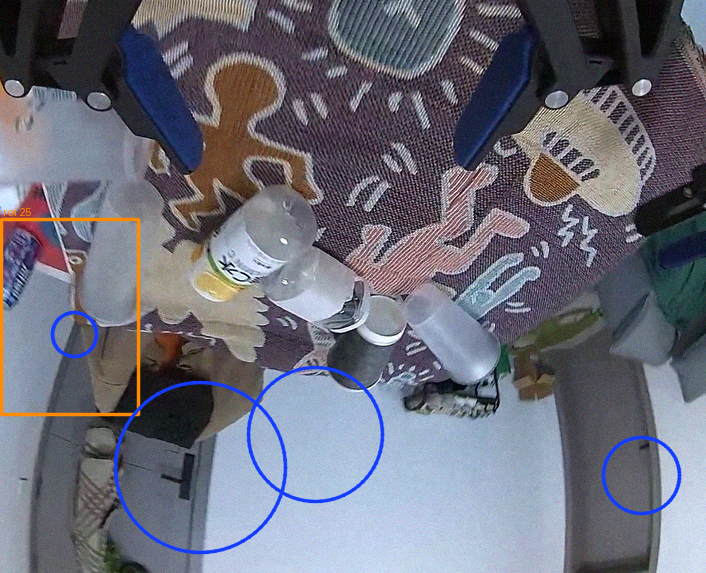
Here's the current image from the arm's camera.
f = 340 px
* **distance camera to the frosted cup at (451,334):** 399 millimeters.
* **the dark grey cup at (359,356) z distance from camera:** 425 millimeters.
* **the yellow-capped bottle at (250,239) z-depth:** 254 millimeters.
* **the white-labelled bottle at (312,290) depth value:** 313 millimeters.
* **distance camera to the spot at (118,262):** 281 millimeters.
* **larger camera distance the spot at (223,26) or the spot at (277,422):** The spot at (277,422).
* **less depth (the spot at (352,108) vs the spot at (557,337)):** The spot at (352,108).
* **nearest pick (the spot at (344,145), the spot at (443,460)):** The spot at (344,145).
